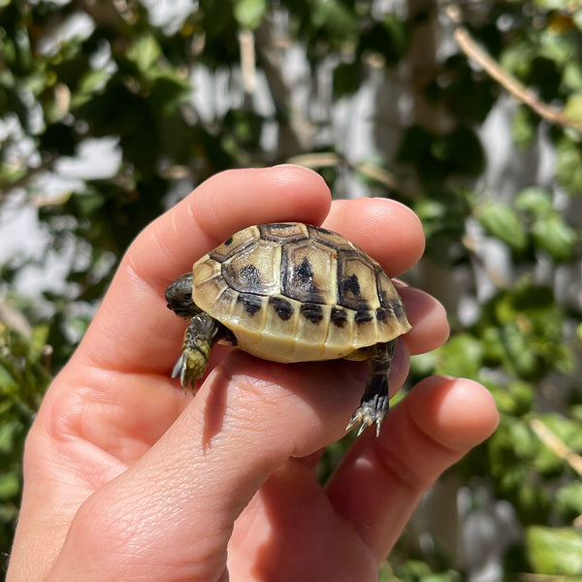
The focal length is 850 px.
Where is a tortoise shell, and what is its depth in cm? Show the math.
Location: (299, 294)
Edges: (192, 273), (405, 315)
Apparent span = √((405 − 192)² + (315 − 273)²) = 217 px
True span ≈ 4.1 cm
Distance from the camera = focal length × true span / apparent span = 850 × 4.1 / 217 = 16.1 cm
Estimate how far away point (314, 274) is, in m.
0.16
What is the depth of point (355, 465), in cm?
19.4
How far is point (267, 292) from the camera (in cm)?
15.9
